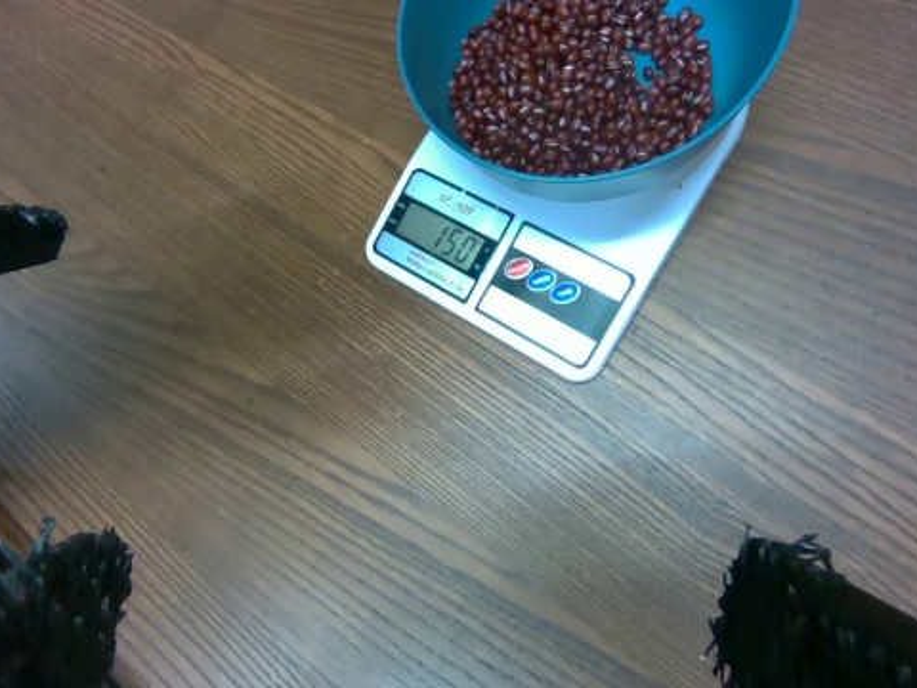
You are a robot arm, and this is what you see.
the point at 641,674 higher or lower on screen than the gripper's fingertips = lower
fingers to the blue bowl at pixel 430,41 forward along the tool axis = 27.3 centimeters
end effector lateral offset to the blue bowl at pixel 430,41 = left: 0.3 centimeters
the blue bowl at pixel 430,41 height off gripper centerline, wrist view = up: 7.9 centimeters
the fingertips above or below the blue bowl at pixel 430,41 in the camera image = below
